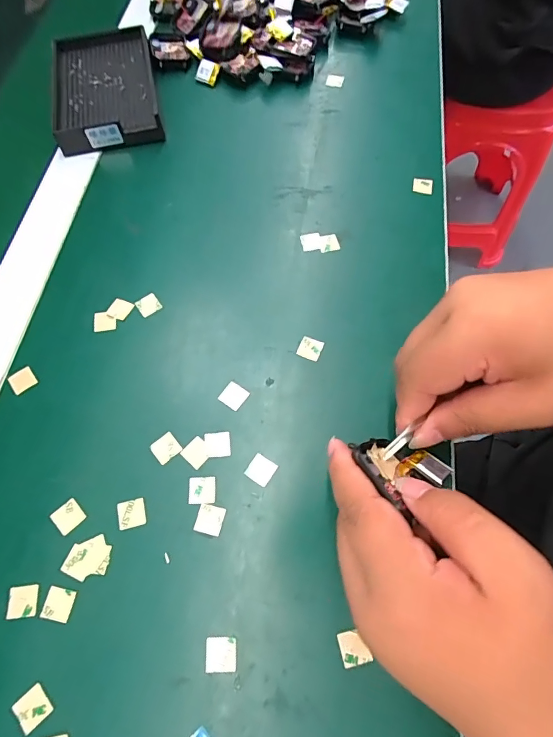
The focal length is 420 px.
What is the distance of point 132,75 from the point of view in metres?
0.39

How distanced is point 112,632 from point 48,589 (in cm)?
4.5

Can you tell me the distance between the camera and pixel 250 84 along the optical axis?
1.325ft

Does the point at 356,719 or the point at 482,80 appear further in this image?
the point at 482,80

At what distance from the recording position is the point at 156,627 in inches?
8.86

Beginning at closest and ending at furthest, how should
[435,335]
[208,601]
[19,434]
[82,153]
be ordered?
1. [435,335]
2. [208,601]
3. [19,434]
4. [82,153]

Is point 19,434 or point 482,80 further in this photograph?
point 482,80

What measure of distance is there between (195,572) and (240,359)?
13.4cm

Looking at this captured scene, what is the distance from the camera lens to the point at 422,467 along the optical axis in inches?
8.89

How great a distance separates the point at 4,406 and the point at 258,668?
222mm

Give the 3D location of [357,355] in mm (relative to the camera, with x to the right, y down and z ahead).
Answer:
(56, -9, 291)

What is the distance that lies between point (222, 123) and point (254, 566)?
369 mm

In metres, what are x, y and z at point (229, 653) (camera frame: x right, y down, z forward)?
(-0.024, 0.149, 0.220)

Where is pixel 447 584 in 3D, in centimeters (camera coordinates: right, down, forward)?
(6.7, 8.5, 16.5)

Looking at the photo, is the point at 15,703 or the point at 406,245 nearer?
the point at 15,703

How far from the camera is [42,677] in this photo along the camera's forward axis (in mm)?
218

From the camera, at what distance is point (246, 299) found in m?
0.31

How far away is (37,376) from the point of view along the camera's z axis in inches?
11.24

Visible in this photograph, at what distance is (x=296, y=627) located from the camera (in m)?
0.23

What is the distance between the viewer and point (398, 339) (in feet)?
0.97

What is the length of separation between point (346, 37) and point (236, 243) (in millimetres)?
283

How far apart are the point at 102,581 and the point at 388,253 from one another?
11.47 inches

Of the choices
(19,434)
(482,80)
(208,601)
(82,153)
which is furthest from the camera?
(482,80)
